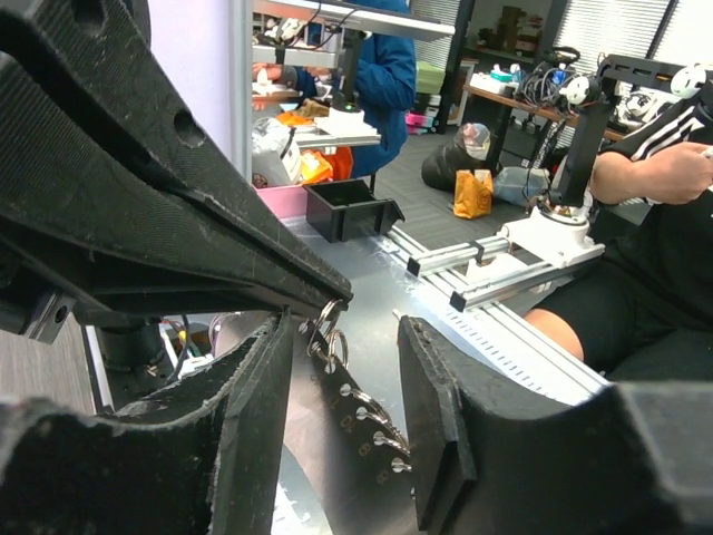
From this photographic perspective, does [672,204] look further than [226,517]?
Yes

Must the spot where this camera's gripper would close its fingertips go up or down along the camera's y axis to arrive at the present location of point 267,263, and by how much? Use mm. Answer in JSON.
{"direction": "up", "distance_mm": 20}

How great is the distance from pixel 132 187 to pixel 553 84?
118.43 inches

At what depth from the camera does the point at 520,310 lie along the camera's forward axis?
822mm

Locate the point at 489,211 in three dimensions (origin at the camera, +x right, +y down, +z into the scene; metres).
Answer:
(0.967, -0.429, 3.199)

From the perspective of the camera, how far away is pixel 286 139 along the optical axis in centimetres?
84.9

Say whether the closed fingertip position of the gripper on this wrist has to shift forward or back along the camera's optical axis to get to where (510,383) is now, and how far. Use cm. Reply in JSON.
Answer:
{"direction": "back", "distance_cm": 6.4}

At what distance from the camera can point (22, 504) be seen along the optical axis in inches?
1.17

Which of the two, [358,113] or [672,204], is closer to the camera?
[672,204]

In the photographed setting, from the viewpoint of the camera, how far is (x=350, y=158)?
1594 mm

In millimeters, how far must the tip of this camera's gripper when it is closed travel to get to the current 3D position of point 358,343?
470

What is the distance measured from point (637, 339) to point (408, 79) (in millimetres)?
1043

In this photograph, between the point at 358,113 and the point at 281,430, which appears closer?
the point at 281,430

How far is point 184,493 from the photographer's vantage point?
56 millimetres

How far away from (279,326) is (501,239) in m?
0.84

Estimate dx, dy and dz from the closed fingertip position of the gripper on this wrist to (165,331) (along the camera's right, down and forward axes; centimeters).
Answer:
(-25.0, 6.3, 42.6)

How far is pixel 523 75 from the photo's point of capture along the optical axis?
110.15 inches

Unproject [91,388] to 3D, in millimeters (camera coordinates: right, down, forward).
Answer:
(-302, 135, 492)

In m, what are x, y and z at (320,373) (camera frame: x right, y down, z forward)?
(-0.013, 0.037, 0.155)

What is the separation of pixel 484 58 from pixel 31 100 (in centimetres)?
508.1

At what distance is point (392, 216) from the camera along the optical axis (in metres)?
0.88

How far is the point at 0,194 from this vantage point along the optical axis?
7.4cm

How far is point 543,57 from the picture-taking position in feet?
11.81

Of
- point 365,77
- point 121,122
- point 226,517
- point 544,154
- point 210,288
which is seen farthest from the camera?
point 544,154

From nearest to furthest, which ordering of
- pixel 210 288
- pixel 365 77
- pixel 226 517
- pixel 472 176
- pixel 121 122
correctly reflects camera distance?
1. pixel 226 517
2. pixel 121 122
3. pixel 210 288
4. pixel 365 77
5. pixel 472 176

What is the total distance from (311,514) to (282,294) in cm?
34.5

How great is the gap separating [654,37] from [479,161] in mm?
1660
